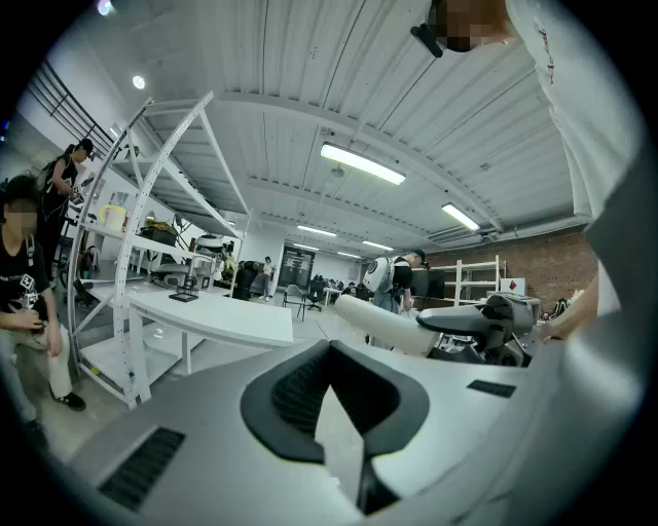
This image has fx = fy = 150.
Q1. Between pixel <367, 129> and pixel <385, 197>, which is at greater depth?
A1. pixel <385, 197>

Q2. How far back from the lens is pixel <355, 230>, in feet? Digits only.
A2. 16

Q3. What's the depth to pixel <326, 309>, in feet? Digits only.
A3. 16

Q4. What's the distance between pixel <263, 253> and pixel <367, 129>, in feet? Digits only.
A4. 14

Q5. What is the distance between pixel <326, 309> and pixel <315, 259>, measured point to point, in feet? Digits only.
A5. 6

